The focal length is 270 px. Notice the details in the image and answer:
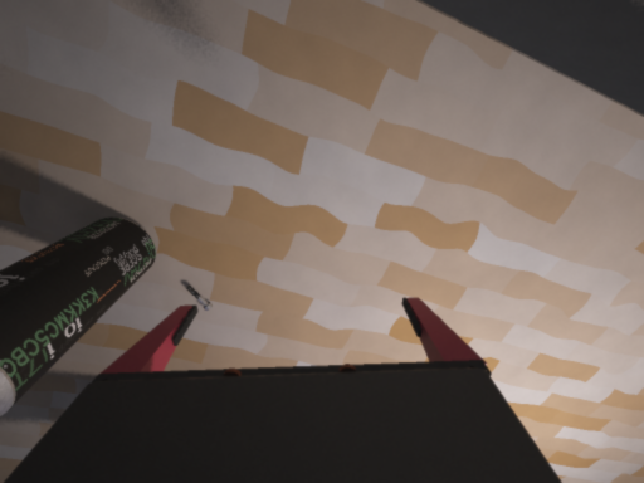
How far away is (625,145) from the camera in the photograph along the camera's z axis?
22.2cm

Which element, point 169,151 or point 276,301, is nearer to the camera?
point 169,151

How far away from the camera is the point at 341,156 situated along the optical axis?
210mm

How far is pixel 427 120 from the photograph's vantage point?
0.667 ft

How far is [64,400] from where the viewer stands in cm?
30.0

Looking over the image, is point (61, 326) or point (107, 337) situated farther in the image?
point (107, 337)

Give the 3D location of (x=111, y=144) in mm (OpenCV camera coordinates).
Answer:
(-152, -70, 196)

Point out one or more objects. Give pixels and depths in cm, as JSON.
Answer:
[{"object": "can", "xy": [64, 297], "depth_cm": 14.4}, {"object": "bolt", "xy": [199, 298], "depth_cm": 24.9}]

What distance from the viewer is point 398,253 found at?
250 mm

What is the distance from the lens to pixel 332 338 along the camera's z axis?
288mm

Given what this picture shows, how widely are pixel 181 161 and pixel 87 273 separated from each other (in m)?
0.096

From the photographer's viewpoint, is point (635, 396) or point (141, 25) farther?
point (635, 396)

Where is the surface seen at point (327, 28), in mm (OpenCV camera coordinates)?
(4, -138, 176)

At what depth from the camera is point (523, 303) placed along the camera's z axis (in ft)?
0.937

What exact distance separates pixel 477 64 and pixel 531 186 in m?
0.111

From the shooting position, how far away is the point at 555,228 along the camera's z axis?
250mm

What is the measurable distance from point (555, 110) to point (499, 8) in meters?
0.573

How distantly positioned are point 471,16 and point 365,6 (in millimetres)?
688
